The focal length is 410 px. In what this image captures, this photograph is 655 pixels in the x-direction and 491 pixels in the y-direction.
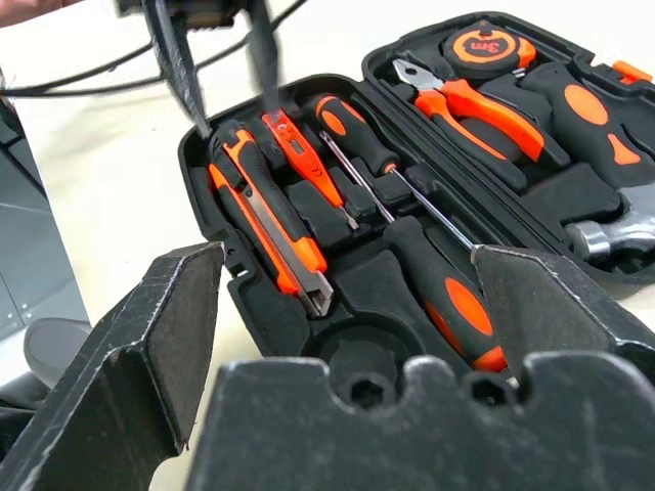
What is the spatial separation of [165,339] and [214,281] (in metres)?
0.034

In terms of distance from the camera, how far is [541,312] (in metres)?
0.073

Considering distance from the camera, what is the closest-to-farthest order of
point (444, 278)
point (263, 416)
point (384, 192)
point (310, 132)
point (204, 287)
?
1. point (263, 416)
2. point (204, 287)
3. point (444, 278)
4. point (384, 192)
5. point (310, 132)

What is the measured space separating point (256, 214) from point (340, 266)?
59 mm

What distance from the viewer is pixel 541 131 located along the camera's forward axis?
244 mm

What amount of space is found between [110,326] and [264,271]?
15.5 centimetres

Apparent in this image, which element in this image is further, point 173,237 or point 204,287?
point 173,237

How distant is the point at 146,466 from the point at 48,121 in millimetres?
396

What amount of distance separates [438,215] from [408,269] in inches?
1.56

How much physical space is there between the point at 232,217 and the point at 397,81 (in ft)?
0.534

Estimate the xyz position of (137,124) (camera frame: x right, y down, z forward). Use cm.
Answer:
(-15.6, -10.1, 34.0)

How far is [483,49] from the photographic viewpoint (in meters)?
0.297

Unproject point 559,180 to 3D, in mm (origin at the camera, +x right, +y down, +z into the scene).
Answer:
(129, -35, 222)

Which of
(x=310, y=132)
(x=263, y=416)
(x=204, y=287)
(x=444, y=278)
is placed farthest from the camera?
(x=310, y=132)

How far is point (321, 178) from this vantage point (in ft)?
0.817

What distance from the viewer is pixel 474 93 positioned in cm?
26.9

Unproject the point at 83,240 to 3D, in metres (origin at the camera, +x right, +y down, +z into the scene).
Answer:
(-0.161, -0.002, 0.271)

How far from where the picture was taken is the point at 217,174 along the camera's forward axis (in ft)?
0.853

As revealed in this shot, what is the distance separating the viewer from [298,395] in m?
0.047

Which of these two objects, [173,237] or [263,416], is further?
[173,237]

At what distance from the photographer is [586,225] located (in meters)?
0.207

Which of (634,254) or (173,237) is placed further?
(173,237)

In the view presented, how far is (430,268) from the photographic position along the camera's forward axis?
199mm
